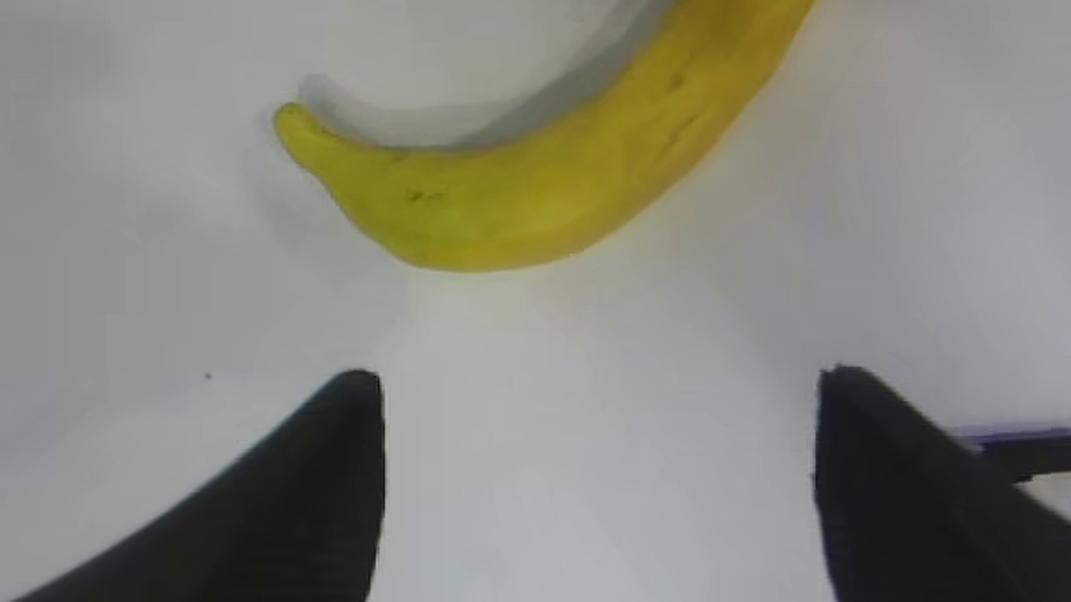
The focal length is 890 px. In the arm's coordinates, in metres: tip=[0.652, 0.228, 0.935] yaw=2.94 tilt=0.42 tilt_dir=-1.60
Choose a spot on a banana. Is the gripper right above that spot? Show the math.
Banana: pixel (530, 199)
Going straight down, the gripper lands at: (631, 321)
Offset right in the picture ≈ -0.027 m
Offset up in the picture ≈ 0.035 m
Picture right, in the arm's axes = (cos(yaw), sin(yaw)) = (cos(2.94), sin(2.94)) = (-0.980, 0.200)
Picture up, in the arm's axes = (-sin(yaw), cos(yaw)) = (-0.200, -0.980)
Move = offset right × picture right + offset up × picture up = -0.027 × (-0.980, 0.200) + 0.035 × (-0.200, -0.980) = (0.019, -0.040) m
Target = tip + move = (0.652, 0.228) + (0.019, -0.040) = (0.671, 0.188) m
Length of the move = √(0.019² + (-0.040)²) = 0.044 m
Lined up (within 0.02 m)? 0.044 ≥ 0.02, so no
